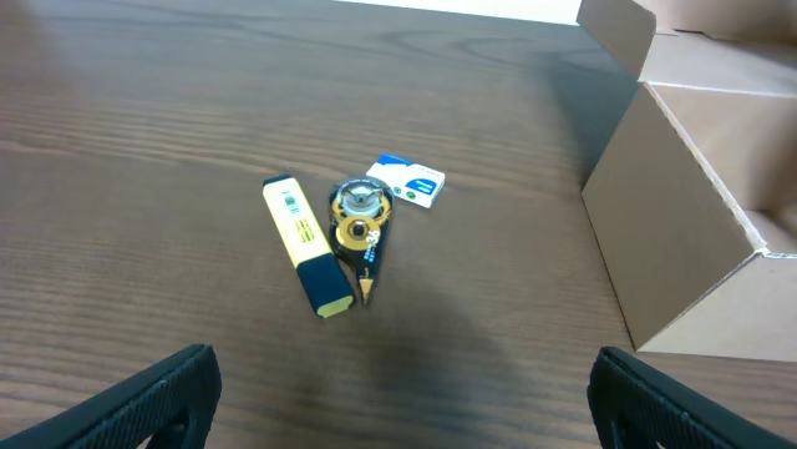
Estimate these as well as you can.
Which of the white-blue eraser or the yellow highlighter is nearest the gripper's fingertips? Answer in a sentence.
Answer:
The yellow highlighter, it's closer.
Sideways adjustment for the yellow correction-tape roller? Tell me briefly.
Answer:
Looks like 0.026 meters to the left.
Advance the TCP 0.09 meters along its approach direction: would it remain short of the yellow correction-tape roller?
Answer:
yes
